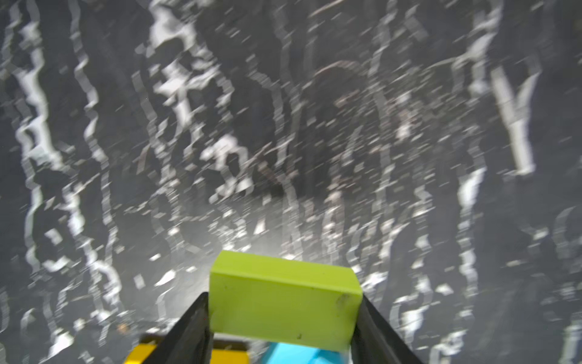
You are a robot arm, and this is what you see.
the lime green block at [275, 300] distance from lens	3.0 inches
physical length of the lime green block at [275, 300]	2.2 inches
